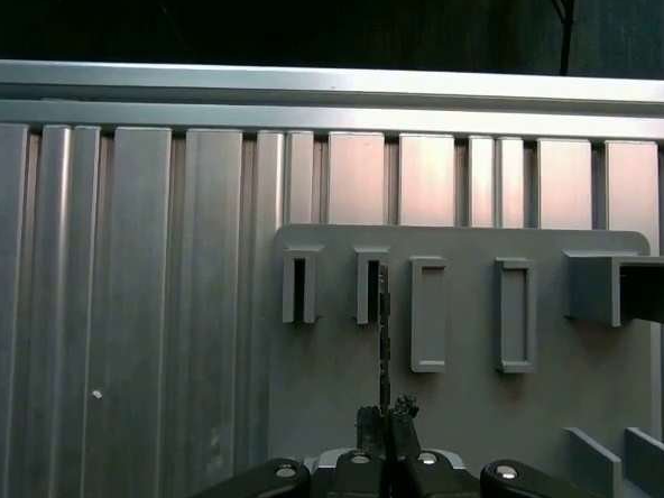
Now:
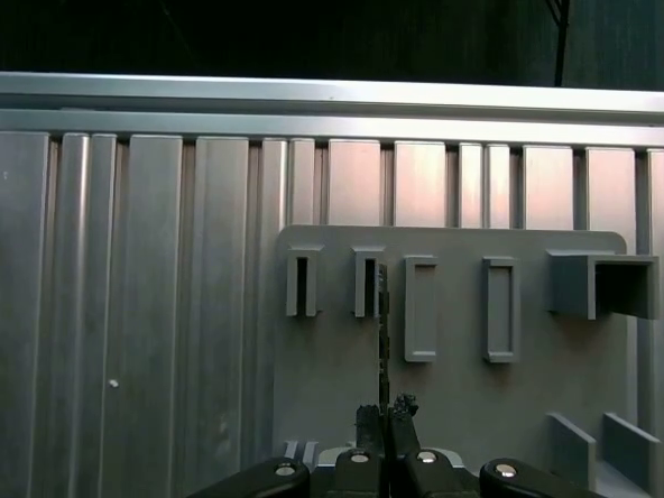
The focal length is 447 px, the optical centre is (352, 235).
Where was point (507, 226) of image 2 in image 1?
[521, 225]
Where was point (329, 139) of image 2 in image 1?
[329, 132]
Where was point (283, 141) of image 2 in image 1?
[279, 134]
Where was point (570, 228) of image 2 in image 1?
[588, 227]
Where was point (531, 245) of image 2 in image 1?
[546, 245]
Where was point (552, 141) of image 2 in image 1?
[568, 134]
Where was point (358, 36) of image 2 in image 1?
[359, 34]
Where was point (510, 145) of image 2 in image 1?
[524, 138]
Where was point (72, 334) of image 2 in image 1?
[52, 342]
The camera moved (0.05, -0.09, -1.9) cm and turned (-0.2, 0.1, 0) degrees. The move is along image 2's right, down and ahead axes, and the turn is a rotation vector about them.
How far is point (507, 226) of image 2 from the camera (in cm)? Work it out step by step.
Match in image 1: (521, 225)
Lens distortion: small
Corrected for the turn = (521, 225) rotated by (0.2, -0.1, 0) degrees = (520, 223)
Disparity in x = 520 − 507 = 13 px
Pixels from centre = 520 − 352 = 168 px
Depth = (focal length × move right − pixels from centre × move ahead) ÷ disparity = (447 × 0.05 − 168 × (-1.9)) ÷ 13 = (22.35 − (-319.2)) ÷ 13 = 341.55 ÷ 13 = 26.3 cm
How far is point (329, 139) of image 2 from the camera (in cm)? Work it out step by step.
Match in image 1: (329, 132)
Lens distortion: small
Corrected for the turn = (329, 132) rotated by (0.2, -0.1, 0) degrees = (328, 130)
Disparity in y = 130 − 139 = -9 px, too small to triangulate
Estimated depth ≈ 26.9 cm
